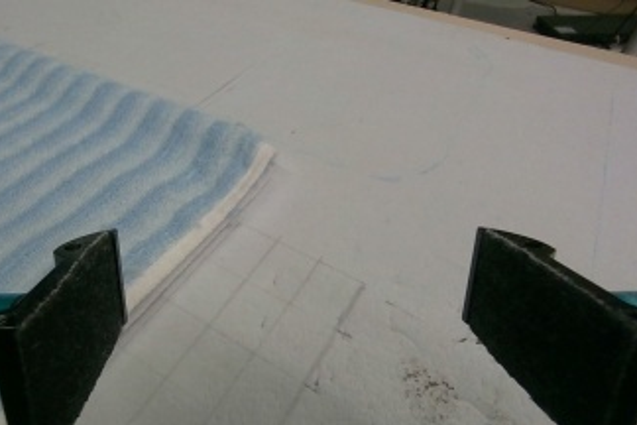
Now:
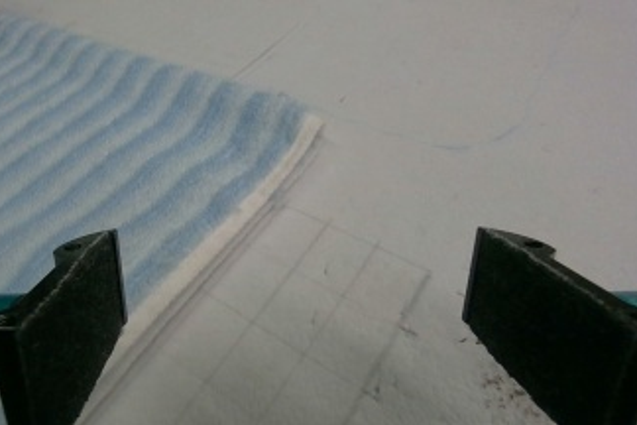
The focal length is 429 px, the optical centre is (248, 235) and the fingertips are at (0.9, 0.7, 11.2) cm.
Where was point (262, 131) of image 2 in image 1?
[221, 156]
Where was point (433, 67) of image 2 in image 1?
[371, 108]
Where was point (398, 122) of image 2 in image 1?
[340, 154]
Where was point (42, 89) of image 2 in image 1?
[10, 106]
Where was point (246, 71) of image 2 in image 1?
[207, 102]
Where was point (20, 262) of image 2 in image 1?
out of view
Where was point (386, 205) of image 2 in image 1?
[328, 226]
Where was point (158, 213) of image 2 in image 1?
[124, 226]
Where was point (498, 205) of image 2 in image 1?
[422, 229]
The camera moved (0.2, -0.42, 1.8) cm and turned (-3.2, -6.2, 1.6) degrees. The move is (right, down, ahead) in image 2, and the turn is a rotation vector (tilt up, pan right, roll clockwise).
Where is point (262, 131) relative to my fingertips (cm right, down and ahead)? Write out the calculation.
Match in image 1: (221, 156)
Lens distortion: small
Corrected for the turn = (221, 156) rotated by (3.2, 6.2, -1.6) degrees = (265, 131)
Shift in x = 265 - 262 = 3 px, too small to triangulate
Depth ≈ 19.6 cm
Right of the camera = (x - centre x) · depth / focal length = (262 - 248) · 19.6 / 429 = 0.6 cm
Down from the camera = (y - centre y) · depth / focal length = (131 - 235) · 19.6 / 429 = -4.8 cm
Offset = (right, down, depth) - fingertips = (0.6, -4.8, 19.6) - (0.9, 0.7, 11.2) = (-0.3, -5.5, 8.4) cm
Between the fingers? no
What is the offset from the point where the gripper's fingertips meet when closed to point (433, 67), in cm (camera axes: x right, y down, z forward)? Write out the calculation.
Match in image 1: (371, 108)
Lens distortion: small
Corrected for the turn = (371, 108) rotated by (3.2, 6.2, -1.6) degrees = (422, 72)
Shift in x = 422 - 433 = -11 px
Pixels from centre = 422 - 248 = 174 px
Depth = (focal length · move right - pixels from centre · move ahead) / shift = (429 · 0.2 - 174 · 1.8) / (-11) = (85.8 - 313.2) / (-11) = -227.4 / (-11) = 20.7 cm
Right of the camera = (x - centre x) · depth / focal length = (433 - 248) · 20.7 / 429 = 8.9 cm
Down from the camera = (y - centre y) · depth / focal length = (67 - 235) · 20.7 / 429 = -8.1 cm
Offset = (right, down, depth) - fingertips = (8.9, -8.1, 20.7) - (0.9, 0.7, 11.2) = (8.0, -8.8, 9.5) cm
Between the fingers? no
